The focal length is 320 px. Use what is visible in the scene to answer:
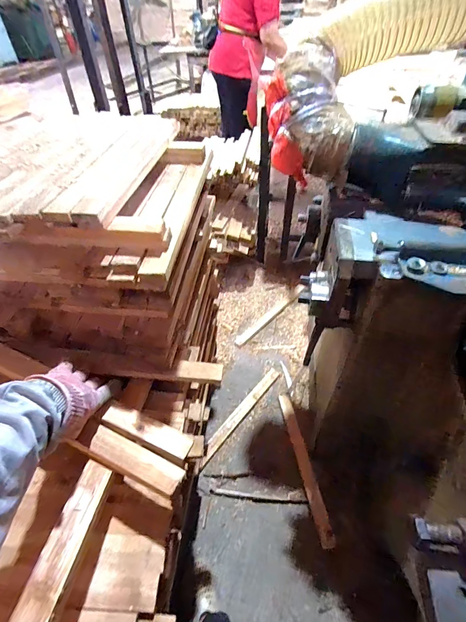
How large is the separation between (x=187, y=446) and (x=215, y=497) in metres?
0.620

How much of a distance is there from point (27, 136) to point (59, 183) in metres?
0.296

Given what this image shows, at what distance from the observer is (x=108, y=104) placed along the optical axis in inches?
54.69

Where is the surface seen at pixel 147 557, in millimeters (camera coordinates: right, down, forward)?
(-123, 356, 461)

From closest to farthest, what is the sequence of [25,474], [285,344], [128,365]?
1. [25,474]
2. [128,365]
3. [285,344]

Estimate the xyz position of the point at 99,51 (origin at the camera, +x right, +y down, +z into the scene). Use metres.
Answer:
(-0.533, -1.036, 1.279)

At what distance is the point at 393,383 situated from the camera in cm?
79.0

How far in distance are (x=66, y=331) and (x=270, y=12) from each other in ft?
6.478

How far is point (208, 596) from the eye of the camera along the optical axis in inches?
32.23

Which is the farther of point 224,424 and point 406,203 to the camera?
point 224,424

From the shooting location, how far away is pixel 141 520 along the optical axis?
0.510 m

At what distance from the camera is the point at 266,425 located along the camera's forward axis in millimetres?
1188

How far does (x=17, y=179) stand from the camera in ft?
1.742

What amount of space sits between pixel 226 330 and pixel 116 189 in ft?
3.368

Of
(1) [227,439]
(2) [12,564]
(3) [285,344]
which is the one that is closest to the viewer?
(2) [12,564]

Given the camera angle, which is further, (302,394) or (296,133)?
(302,394)

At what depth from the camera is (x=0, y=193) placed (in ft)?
1.616

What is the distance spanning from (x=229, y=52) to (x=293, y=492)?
2208 millimetres

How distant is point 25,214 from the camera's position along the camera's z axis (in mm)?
444

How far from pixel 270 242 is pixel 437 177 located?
1402 mm

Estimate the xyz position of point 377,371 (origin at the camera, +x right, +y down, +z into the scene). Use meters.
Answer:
(0.375, 0.157, 0.828)

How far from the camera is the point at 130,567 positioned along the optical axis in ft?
1.486

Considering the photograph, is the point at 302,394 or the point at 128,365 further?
the point at 302,394
